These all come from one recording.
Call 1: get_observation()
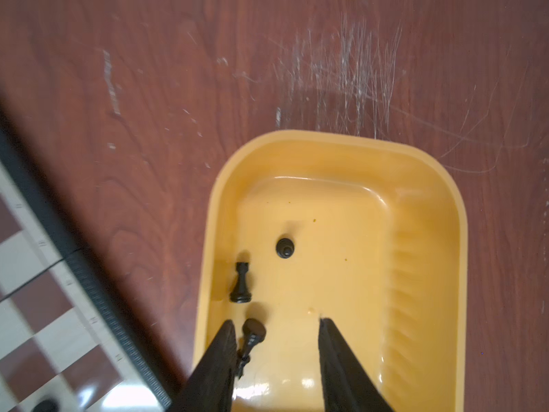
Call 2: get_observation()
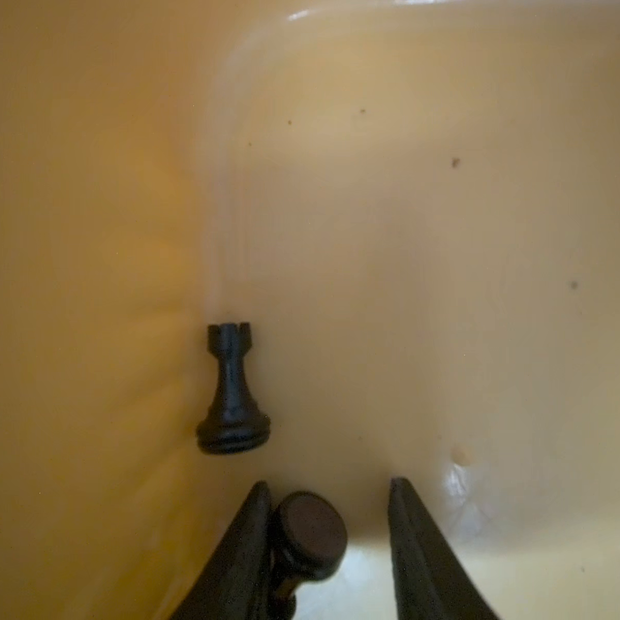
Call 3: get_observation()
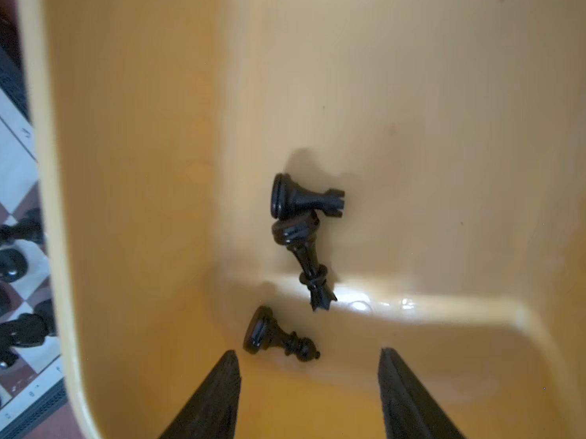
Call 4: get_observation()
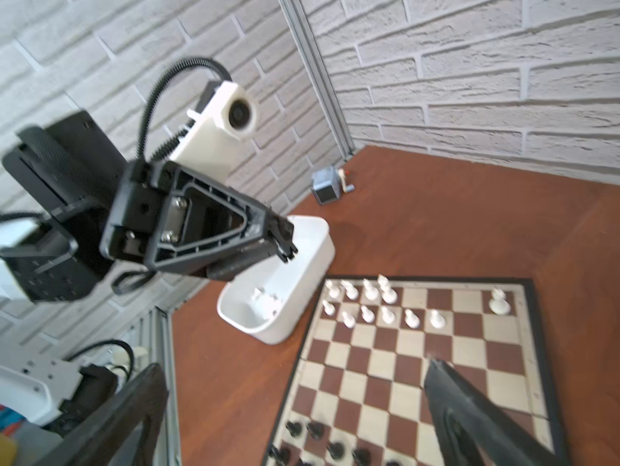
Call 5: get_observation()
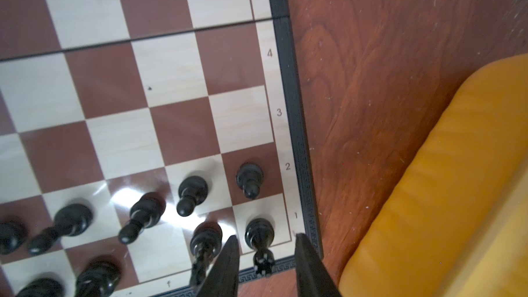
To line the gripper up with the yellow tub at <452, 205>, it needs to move 99 millimeters to the right.
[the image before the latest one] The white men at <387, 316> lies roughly 312 millimeters from the fingertips.
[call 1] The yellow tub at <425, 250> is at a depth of 178 millimeters.
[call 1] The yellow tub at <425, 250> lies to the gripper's right.
